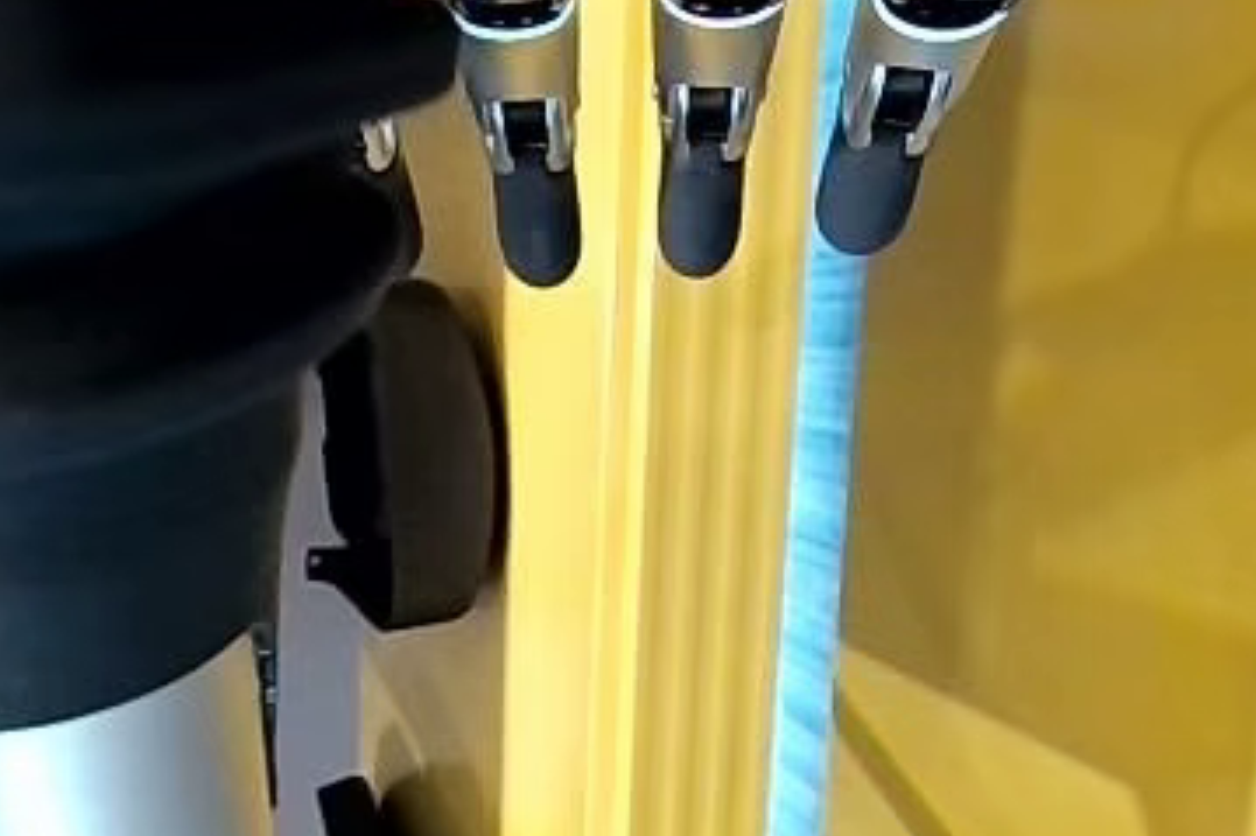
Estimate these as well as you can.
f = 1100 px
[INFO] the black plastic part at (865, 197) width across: 1.3 cm.
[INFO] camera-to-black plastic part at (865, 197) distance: 15.0 cm.
